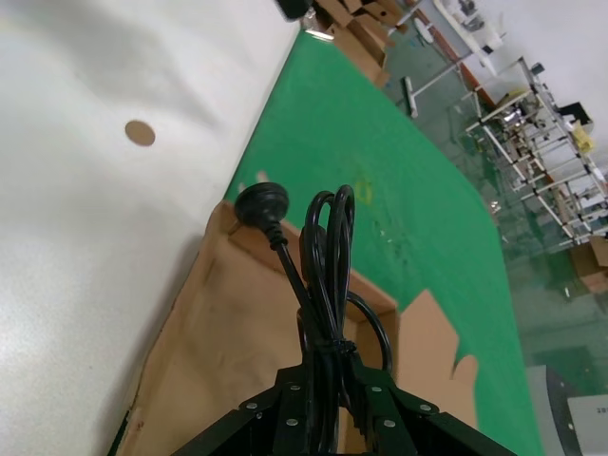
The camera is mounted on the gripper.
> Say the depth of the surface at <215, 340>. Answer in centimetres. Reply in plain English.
The z-distance from the camera to the surface at <215, 340> is 28.3 cm.
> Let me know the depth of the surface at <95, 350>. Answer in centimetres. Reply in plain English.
In camera coordinates, the surface at <95, 350> has a depth of 23.4 cm.
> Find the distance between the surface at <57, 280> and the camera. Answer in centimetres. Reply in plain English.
The surface at <57, 280> has a depth from the camera of 23.6 cm.
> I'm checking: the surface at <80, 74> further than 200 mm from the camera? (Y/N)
Y
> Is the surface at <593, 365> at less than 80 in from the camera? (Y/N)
N
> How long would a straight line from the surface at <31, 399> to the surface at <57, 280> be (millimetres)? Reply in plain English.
From the surface at <31, 399> to the surface at <57, 280> it is 70 mm.
